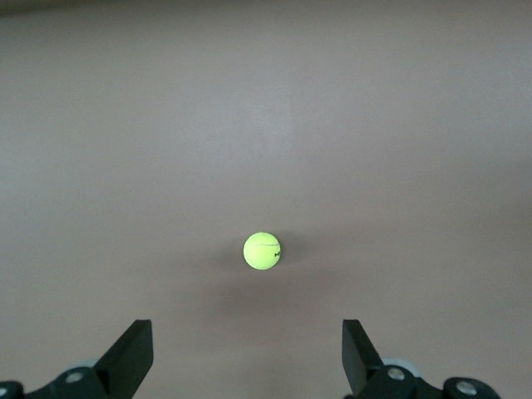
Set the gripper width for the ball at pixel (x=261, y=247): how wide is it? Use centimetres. 6.4 cm
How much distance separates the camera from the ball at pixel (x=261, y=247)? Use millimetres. 553 mm
